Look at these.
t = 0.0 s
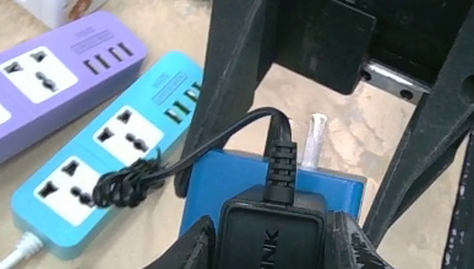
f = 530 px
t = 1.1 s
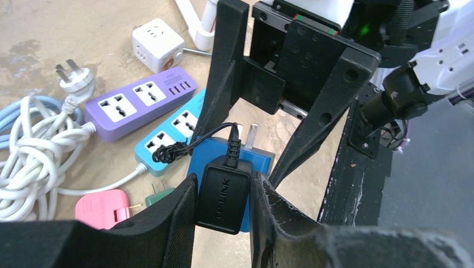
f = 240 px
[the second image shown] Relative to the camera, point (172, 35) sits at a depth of 37.1 centimetres.
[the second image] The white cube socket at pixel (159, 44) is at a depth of 35.6 centimetres.
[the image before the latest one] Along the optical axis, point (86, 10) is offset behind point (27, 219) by 9.3 centimetres.
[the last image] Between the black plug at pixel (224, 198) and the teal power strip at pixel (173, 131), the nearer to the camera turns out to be the black plug.
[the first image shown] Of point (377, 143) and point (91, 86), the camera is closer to point (91, 86).
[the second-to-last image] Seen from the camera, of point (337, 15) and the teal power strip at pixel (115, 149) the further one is the teal power strip at pixel (115, 149).
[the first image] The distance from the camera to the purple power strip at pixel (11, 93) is 33.1 centimetres.
